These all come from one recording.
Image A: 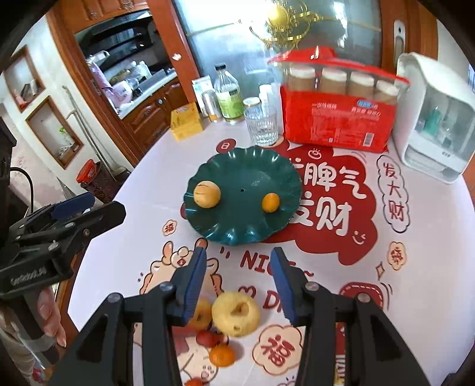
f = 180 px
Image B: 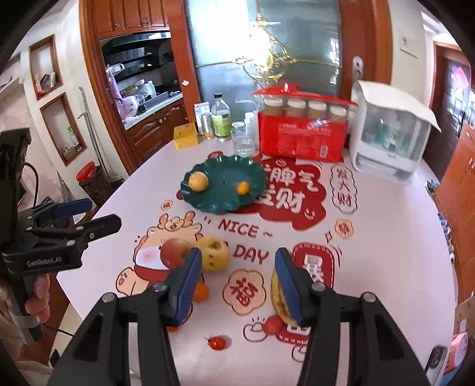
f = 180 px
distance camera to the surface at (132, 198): 526 millimetres
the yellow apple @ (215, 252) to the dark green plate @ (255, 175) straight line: 273 millimetres
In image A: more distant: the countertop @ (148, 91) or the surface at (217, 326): The countertop @ (148, 91)
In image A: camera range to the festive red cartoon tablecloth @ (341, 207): 311 millimetres
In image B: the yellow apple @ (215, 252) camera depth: 308 millimetres
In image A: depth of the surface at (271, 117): 388 millimetres
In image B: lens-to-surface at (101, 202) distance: 1229 millimetres
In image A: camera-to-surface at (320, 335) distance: 47 millimetres
